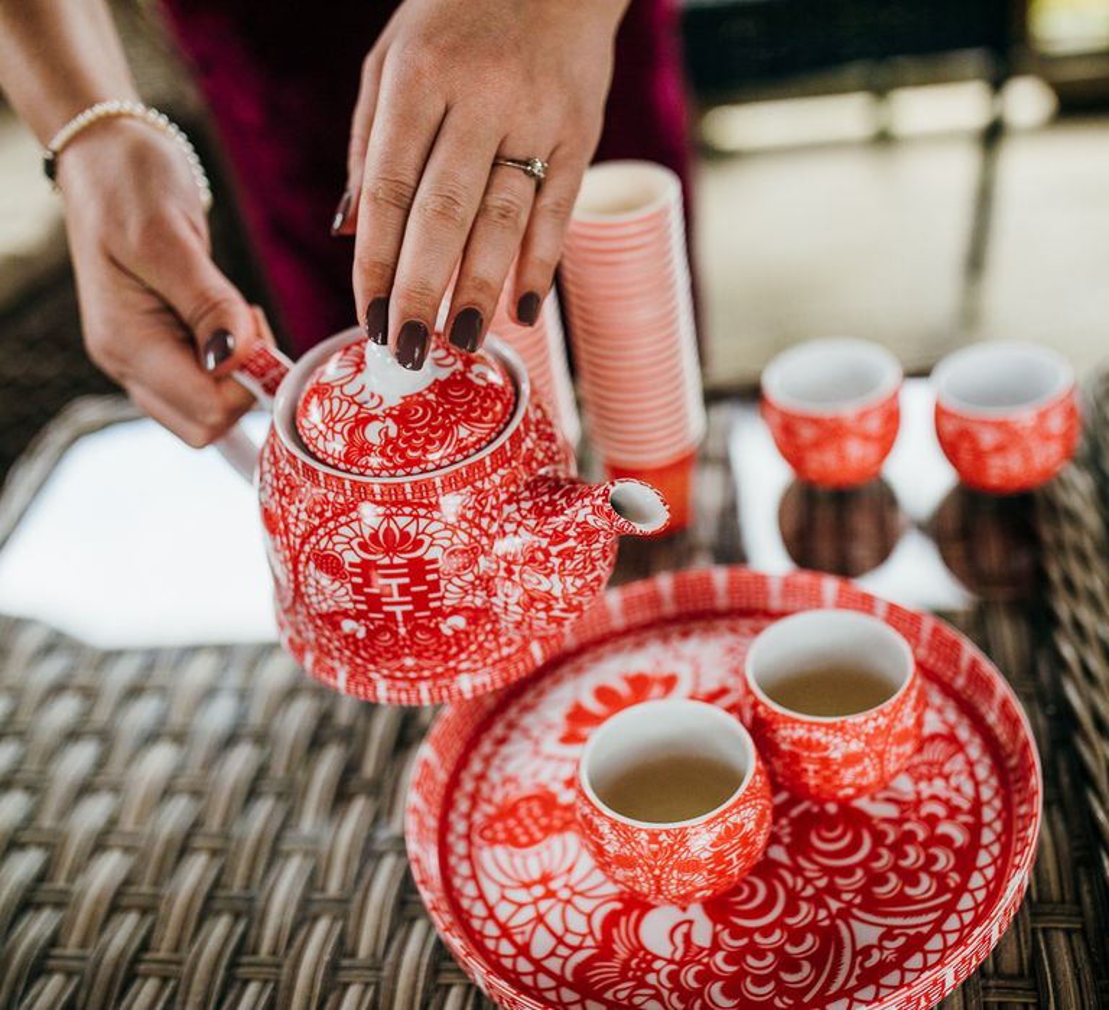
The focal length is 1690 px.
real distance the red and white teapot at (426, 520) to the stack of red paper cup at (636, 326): 17.4 centimetres.
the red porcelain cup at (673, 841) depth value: 55.0 centimetres.
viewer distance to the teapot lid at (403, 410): 57.3 centimetres.
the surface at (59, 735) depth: 72.2 centimetres.
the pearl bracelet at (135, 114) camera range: 71.7 centimetres.
